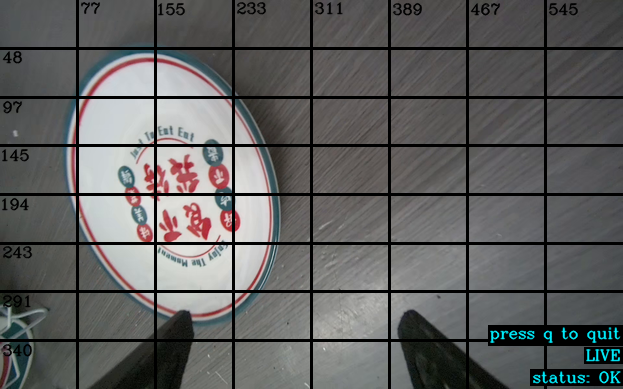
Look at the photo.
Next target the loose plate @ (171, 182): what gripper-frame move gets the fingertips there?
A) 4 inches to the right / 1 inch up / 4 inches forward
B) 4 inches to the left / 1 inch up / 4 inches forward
B
